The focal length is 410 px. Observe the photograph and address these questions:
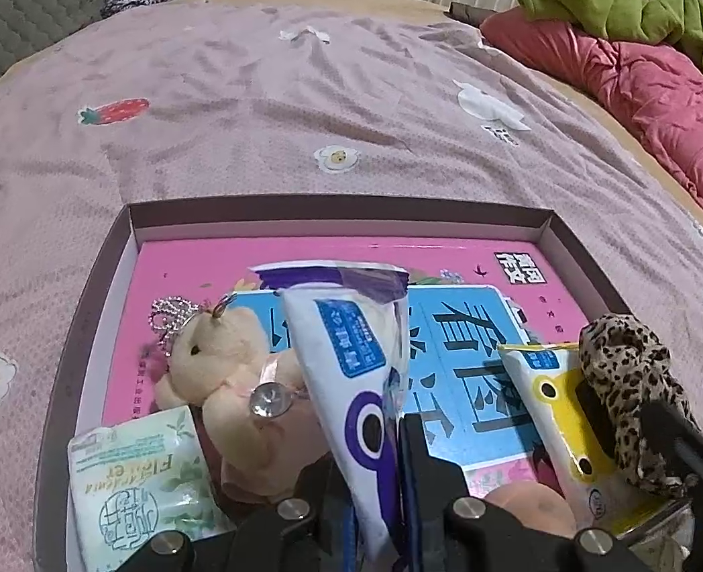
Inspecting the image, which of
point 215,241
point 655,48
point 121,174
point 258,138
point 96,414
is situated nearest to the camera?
point 96,414

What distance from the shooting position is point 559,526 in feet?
0.364

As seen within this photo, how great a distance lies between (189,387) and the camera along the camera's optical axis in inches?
5.88

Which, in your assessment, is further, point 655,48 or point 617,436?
point 655,48

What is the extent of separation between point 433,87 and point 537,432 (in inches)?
17.25

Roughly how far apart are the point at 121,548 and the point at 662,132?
3.035 ft

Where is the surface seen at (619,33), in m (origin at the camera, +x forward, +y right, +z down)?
(0.681, 0.607, -0.619)

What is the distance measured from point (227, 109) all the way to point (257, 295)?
23.0 cm

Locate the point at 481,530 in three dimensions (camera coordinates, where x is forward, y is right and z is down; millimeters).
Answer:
(64, 24, 45)

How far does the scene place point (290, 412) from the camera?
14.4cm

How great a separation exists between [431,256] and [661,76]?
0.829 m

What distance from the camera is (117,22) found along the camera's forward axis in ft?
1.848

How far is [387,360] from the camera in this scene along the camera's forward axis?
95 millimetres

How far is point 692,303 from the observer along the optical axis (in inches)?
11.28

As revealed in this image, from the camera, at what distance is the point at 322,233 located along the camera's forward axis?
10.44 inches

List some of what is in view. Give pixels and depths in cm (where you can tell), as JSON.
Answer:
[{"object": "purple-white packet", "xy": [354, 362], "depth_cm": 8.5}, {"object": "tray", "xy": [72, 337], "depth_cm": 15.7}, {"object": "green garment", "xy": [642, 8]}]

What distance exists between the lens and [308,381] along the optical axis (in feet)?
0.258
